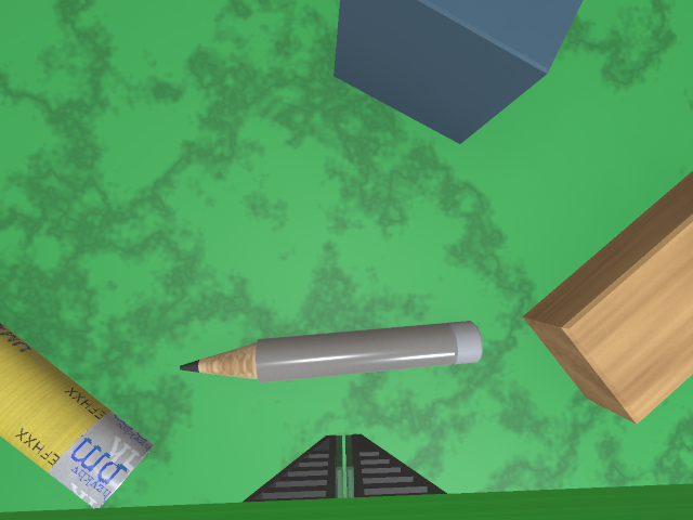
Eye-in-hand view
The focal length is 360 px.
Q1. How much distance lies between the battery at (63, 425) and the block at (628, 312), point to point, in meters?
A1. ~0.174m

Q2. Find the depth of pixel (470, 145). In meters, please.
A2. It's roughly 0.134m from the lens.

Q3. In this picture, how far from the camera is the block at (628, 312), in meters?
A3. The camera is 0.113m from the block at (628, 312).

Q4. Estimate how far from the lens the marker at (348, 352) is. In meters, please.
A4. 0.117m, roughly.

Q5. The battery at (63, 425) and pixel (267, 89): which one is nearer to the camera?
A5. The battery at (63, 425), by the look of it.

Q6. From the camera, how far is pixel (404, 287), in meters?
A6. Around 0.132m.

